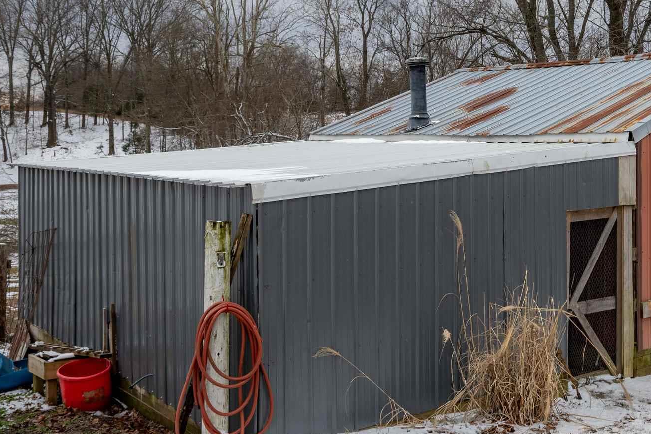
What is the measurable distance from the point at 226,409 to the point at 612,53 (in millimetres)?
17372

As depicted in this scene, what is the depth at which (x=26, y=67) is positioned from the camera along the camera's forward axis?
50454 mm

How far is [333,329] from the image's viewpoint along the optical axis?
19.4ft

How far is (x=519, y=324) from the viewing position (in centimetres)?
668

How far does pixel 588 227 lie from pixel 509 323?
162 centimetres

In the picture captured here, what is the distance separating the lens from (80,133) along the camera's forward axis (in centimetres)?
4848

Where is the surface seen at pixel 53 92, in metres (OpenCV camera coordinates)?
(-14.84, -7.15, 47.95)

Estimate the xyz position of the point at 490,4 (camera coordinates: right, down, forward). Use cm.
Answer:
(476, -617, 2247)

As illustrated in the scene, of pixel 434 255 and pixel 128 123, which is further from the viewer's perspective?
pixel 128 123

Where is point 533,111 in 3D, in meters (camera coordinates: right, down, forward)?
(2.55, -1.29, 9.56)

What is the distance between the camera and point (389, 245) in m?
6.11

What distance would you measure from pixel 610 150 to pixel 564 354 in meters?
1.99

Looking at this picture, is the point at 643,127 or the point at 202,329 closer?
the point at 202,329

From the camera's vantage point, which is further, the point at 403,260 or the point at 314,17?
the point at 314,17

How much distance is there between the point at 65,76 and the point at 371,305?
47777mm

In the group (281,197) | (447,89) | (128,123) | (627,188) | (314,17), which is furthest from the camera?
(128,123)

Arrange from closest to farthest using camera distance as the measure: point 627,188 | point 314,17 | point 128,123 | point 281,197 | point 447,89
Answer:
1. point 281,197
2. point 627,188
3. point 447,89
4. point 314,17
5. point 128,123

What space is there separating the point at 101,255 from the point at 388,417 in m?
3.46

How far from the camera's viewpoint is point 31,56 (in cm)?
4944

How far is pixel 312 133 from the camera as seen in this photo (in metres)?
13.5

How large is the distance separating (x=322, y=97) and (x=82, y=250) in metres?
23.3

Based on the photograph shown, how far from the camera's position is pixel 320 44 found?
127 feet

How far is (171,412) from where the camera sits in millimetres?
6622
